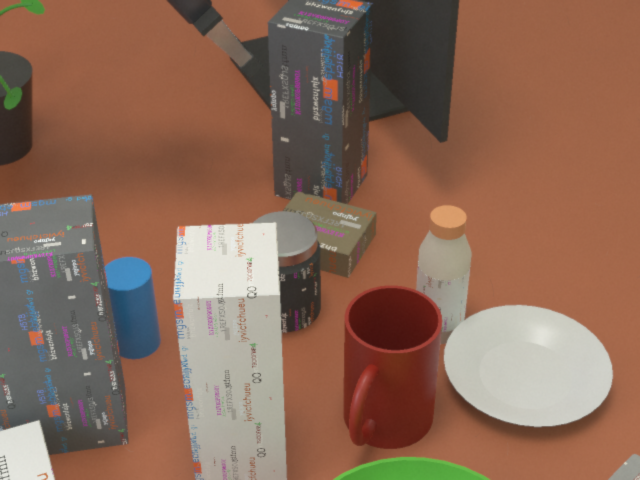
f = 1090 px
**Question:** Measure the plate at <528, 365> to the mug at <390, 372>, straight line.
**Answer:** ~177 millimetres

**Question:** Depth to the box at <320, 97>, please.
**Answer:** ~1041 millimetres

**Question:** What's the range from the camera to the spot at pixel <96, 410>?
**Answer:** ~857 millimetres

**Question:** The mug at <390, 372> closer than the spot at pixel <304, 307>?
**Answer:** yep

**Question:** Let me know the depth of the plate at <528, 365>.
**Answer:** ~949 millimetres

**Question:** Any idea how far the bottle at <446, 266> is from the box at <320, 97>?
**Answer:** ~226 millimetres

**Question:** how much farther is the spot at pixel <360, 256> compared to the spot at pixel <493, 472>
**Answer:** ~196 millimetres

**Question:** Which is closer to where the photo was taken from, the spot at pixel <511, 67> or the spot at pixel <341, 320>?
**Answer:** the spot at pixel <341, 320>

